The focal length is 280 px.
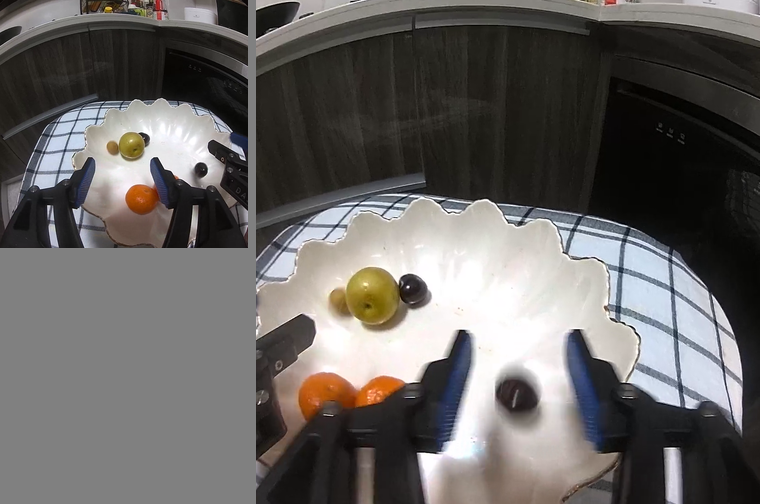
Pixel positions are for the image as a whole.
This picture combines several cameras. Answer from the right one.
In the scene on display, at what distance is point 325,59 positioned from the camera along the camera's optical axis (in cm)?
35.3

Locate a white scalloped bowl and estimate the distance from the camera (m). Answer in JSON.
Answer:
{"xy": [514, 238], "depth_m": 0.248}

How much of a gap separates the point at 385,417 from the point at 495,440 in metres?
0.126

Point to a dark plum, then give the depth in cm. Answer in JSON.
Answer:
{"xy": [517, 395], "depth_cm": 17.9}

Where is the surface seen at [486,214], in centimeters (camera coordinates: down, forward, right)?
(-3.5, 25.9, -1.9)

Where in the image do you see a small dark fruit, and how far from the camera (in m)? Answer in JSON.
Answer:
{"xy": [413, 289], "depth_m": 0.236}

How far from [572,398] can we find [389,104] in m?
0.558

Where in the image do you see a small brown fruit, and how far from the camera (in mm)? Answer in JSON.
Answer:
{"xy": [337, 300], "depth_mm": 224}

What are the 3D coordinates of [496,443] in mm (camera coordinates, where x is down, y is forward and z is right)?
(126, 157, -9)

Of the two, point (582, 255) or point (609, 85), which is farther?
point (609, 85)

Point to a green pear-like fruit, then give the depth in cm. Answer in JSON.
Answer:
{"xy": [373, 294], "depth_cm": 20.6}

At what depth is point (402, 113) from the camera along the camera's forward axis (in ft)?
1.590

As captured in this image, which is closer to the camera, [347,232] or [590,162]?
[347,232]

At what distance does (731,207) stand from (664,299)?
216mm

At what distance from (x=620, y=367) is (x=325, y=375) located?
191 millimetres

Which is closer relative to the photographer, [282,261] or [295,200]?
[282,261]

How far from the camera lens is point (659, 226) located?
19.31 inches

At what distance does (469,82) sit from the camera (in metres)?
0.486

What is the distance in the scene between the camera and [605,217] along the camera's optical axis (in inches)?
25.97

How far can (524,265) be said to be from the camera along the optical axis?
0.792 ft

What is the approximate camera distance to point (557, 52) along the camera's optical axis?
0.482m

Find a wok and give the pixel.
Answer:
[256,27]

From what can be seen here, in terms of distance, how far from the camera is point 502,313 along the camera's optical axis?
239 mm
